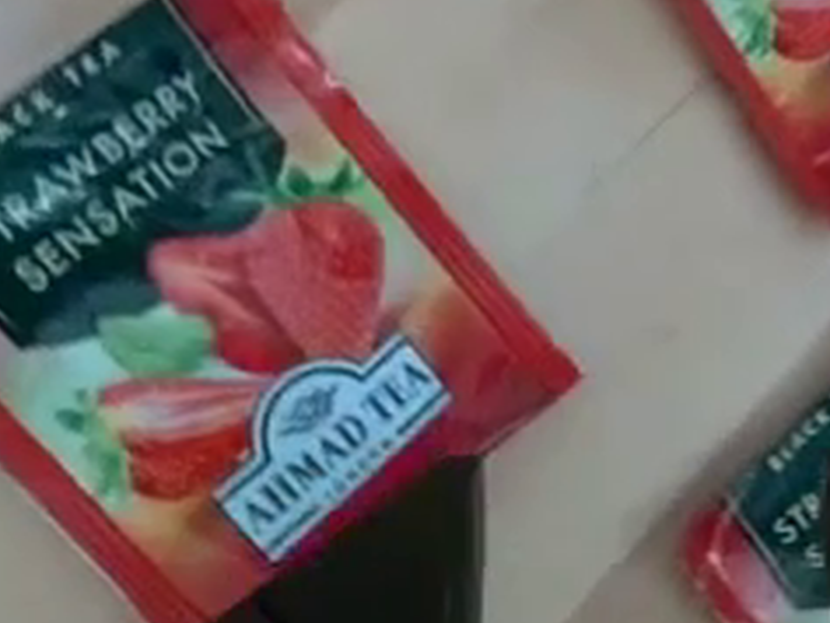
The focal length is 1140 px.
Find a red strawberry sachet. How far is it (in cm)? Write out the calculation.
Pixel: (169, 278)
Edge pixels: (3, 465), (394, 152)
Size in the image = √((394 − 3)² + (465 − 152)²) = 501 px
Physical size ≈ 6.4 cm
Depth = focal length × physical size / size in the image = 1140 × 6.4 / 501 = 14.6 cm
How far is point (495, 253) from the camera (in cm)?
16.5
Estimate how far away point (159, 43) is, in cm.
14.5
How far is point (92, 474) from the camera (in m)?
0.143
